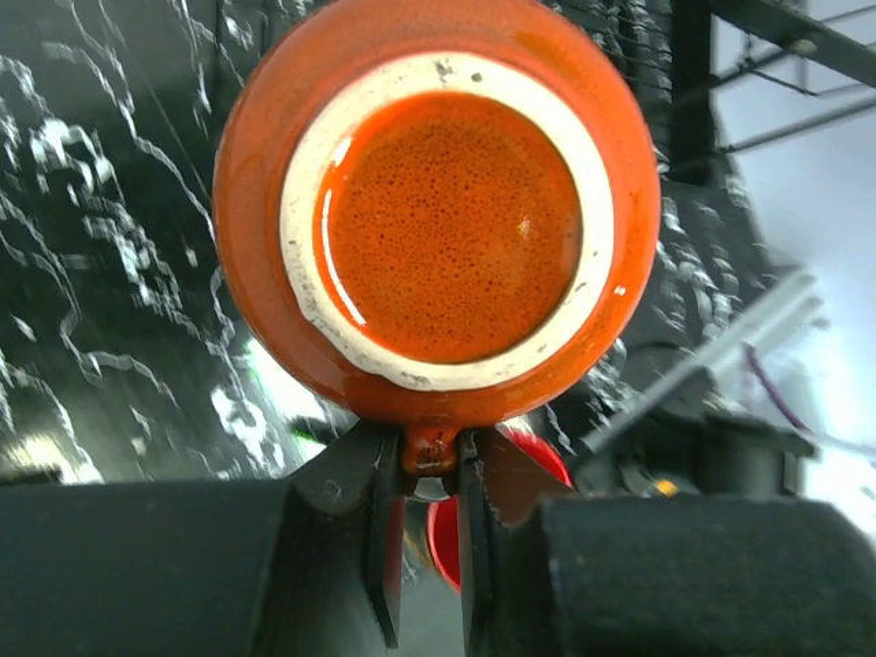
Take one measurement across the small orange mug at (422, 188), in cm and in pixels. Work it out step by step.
True size ≈ 7.4 cm
Endpoints: (278, 44), (595, 360)
Size in pixels = √((595 - 278)² + (360 - 44)²) = 448 px
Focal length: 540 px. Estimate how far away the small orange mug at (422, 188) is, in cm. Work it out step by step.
Distance = focal length × true size / size in pixels = 540 × 7.4 / 448 = 8.9 cm
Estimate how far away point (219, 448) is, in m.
0.359
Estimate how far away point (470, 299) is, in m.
0.087
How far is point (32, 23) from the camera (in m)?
0.317
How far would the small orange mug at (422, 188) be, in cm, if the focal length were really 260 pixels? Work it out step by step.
Distance = focal length × true size / size in pixels = 260 × 7.4 / 448 = 4.3 cm
